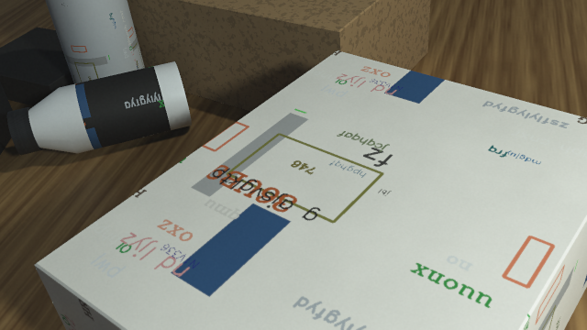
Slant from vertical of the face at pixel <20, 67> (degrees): 90 degrees
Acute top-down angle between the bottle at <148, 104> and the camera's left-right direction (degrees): 18 degrees
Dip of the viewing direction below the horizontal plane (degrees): 37 degrees
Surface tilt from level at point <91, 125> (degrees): 76 degrees
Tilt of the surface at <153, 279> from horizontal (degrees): 0 degrees
